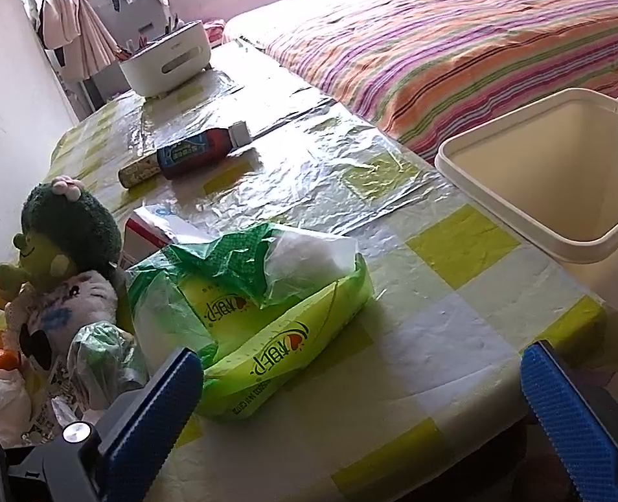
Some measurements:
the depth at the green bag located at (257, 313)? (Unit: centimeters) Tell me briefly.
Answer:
Maybe 21.4 cm.
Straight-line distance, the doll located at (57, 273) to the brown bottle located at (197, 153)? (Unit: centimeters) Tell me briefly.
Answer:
Around 20.6 cm, point to point.
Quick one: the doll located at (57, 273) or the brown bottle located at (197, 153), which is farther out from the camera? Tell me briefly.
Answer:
The brown bottle sits farther back.
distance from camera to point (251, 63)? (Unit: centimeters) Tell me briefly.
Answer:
Point (251, 63) sits about 73.6 cm away.
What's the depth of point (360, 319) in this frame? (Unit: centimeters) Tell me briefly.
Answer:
I'd say 22.8 cm.
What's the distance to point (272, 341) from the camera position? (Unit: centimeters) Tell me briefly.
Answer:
18.6 cm from the camera.
